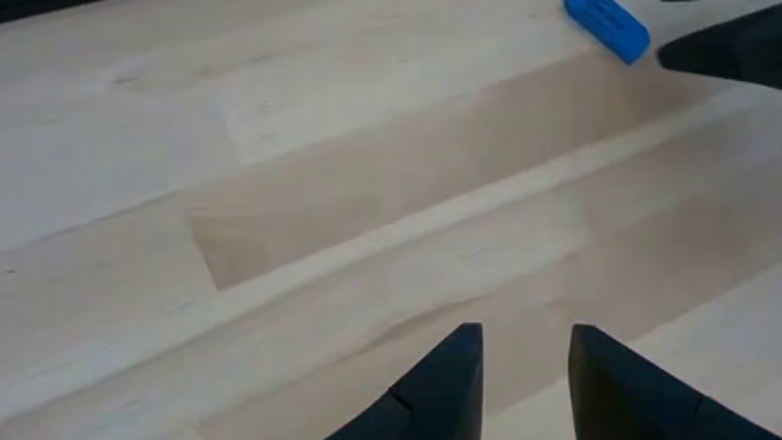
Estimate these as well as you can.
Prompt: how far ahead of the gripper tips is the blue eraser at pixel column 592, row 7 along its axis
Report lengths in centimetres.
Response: That'd be 22.4 cm.

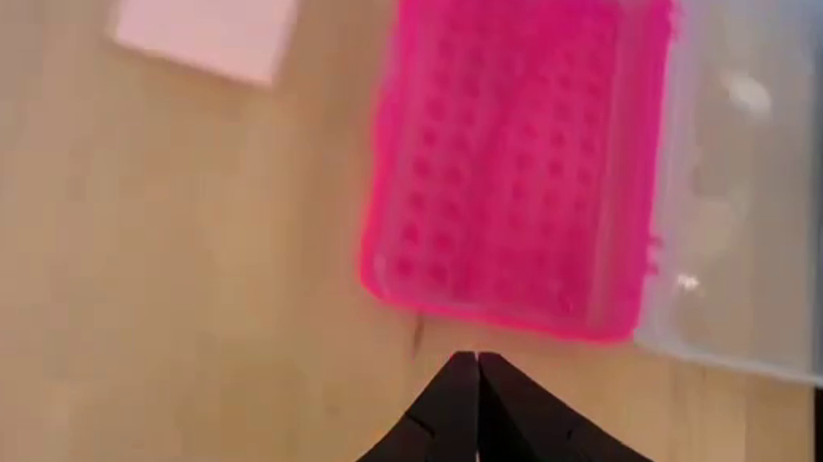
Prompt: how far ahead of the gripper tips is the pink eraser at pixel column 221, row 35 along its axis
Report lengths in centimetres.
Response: That'd be 17.6 cm.

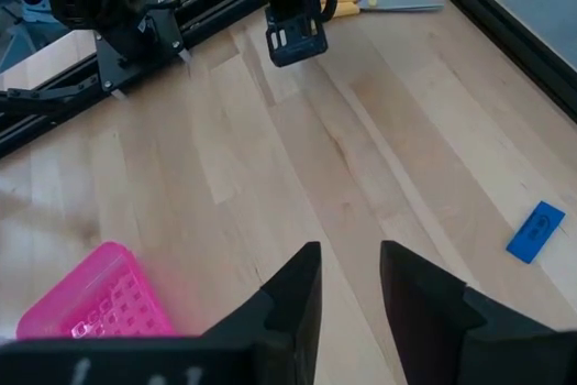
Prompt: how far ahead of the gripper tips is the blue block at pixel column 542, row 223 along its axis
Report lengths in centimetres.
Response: That'd be 16.0 cm.

